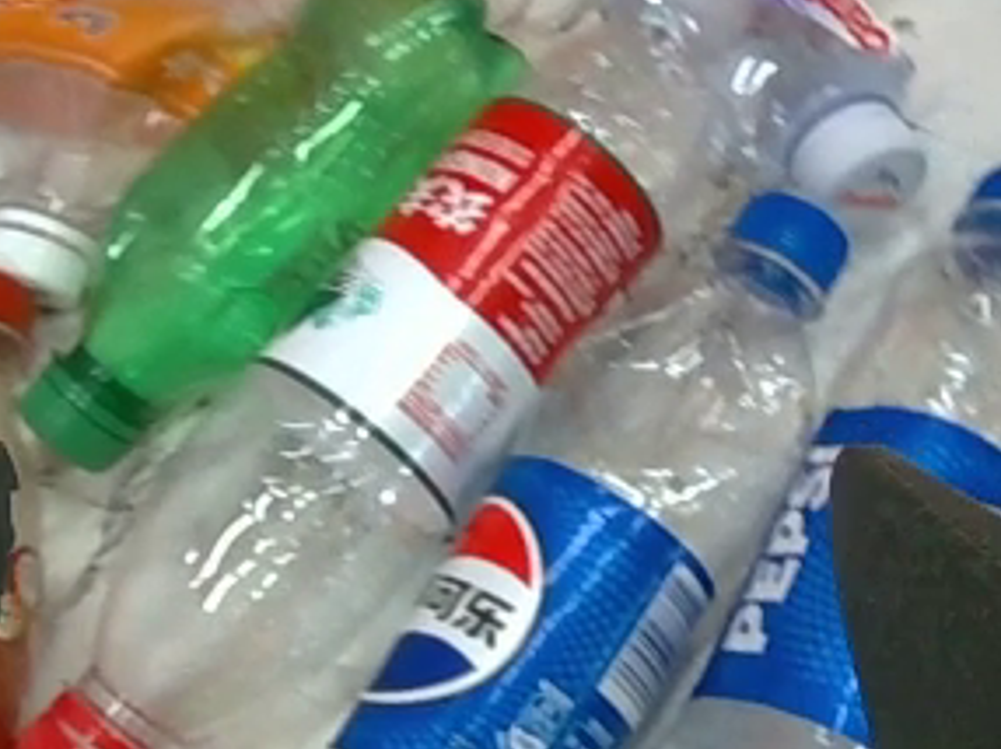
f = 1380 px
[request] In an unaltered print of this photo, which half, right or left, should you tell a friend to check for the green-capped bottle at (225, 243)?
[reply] Left
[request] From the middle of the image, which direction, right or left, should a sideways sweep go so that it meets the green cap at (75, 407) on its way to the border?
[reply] Left
